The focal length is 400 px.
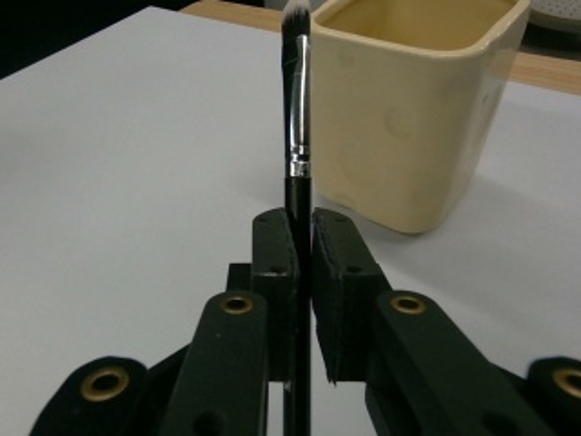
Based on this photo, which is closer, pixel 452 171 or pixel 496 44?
pixel 496 44

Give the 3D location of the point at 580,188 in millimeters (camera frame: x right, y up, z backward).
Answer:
(172, 18, -244)

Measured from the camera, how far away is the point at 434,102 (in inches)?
6.34

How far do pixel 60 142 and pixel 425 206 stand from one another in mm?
305

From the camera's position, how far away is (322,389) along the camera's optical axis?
17.6 centimetres

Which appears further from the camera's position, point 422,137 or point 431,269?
point 431,269

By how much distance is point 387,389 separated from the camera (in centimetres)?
6.7

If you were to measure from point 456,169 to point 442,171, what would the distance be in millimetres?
13

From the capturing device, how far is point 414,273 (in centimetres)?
21.3

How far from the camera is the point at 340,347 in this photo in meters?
0.075

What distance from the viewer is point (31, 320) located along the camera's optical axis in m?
0.211

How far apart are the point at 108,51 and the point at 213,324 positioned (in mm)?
494

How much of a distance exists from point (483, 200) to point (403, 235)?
56 millimetres

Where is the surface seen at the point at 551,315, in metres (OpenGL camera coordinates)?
(0.121, -0.045, -0.190)

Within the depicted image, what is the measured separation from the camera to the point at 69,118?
359 mm

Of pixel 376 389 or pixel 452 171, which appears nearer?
pixel 376 389

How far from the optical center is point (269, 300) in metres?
0.073
